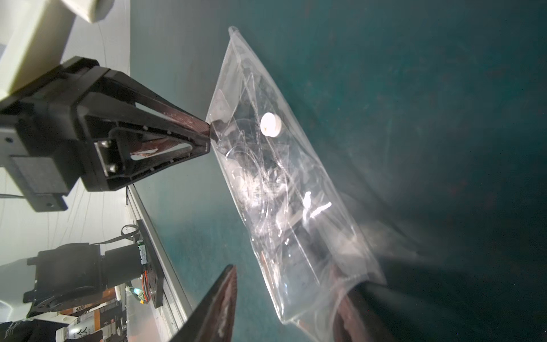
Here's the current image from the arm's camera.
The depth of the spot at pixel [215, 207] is 18.8 centimetres.
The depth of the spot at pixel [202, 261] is 21.5 centimetres.
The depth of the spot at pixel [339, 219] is 9.4 centimetres.
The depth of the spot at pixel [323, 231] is 10.1 centimetres.
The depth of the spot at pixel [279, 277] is 12.5 centimetres.
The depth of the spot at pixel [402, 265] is 7.6 centimetres.
